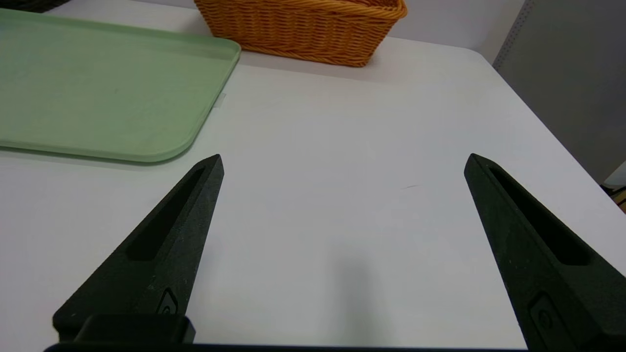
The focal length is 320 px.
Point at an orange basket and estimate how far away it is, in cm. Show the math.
Pixel: (303, 24)
Opposite edges: (212, 33), (387, 33)
Apparent size = 387 - 212 = 175 px
True size ≈ 24.3 cm
Depth = focal length · true size / apparent size = 320 · 24.3 / 175 = 44.4 cm
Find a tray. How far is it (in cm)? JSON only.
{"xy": [97, 88], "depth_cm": 33.3}
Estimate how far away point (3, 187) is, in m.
0.227
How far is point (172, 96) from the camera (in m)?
0.339
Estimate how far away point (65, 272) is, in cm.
18.7
